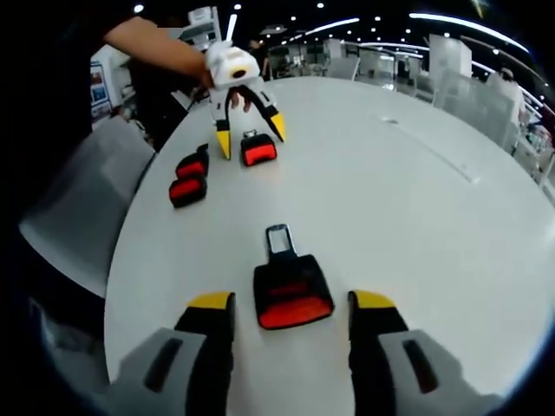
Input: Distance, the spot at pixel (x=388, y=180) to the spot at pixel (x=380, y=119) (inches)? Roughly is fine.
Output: About 11 inches.
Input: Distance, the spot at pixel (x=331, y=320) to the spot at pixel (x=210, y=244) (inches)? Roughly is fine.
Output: About 5 inches.
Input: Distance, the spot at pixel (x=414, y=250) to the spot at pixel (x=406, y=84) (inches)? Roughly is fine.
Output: About 235 inches.
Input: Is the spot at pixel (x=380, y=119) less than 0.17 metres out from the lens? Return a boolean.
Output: False
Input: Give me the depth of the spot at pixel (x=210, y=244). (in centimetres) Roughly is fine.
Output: About 18 centimetres.
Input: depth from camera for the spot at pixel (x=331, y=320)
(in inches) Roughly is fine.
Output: About 4 inches.
